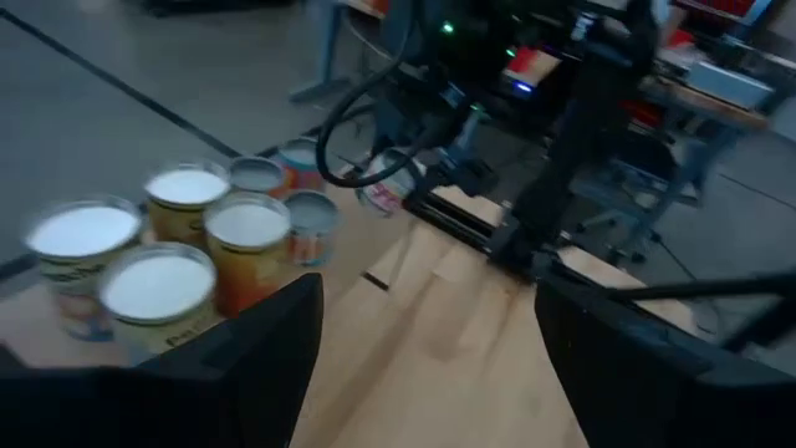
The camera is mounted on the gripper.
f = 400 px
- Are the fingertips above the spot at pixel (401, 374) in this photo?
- Yes.
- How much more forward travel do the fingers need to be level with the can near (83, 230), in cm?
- 16.7 cm from the fingertips.
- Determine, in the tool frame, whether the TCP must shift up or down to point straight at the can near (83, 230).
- Go down.
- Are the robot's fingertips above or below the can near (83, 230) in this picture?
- In the picture, the robot's fingertips are below the can near (83, 230).
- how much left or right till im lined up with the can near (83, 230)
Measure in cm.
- 23.5 cm to the left or so.
